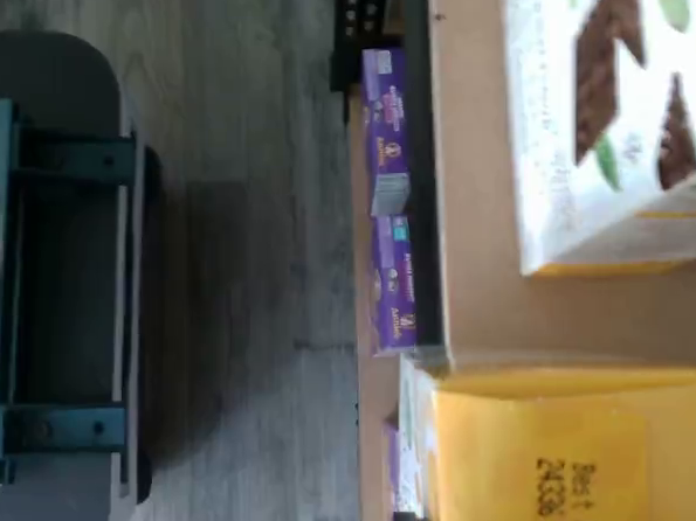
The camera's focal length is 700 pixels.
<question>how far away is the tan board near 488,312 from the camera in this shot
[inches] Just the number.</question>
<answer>10.3</answer>
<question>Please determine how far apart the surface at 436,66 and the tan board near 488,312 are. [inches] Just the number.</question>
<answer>3.9</answer>
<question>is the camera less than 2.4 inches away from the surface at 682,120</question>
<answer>no</answer>
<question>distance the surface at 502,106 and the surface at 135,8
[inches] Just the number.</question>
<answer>36.6</answer>
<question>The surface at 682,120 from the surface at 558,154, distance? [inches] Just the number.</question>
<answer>2.9</answer>
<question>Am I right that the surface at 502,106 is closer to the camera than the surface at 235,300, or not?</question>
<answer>yes</answer>
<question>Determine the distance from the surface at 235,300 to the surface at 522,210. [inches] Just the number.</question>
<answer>29.9</answer>
